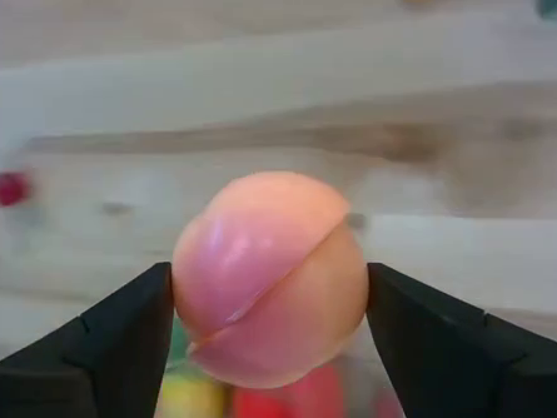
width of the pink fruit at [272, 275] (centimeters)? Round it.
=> 5 centimeters
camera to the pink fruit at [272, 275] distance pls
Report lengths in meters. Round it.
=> 0.09 meters
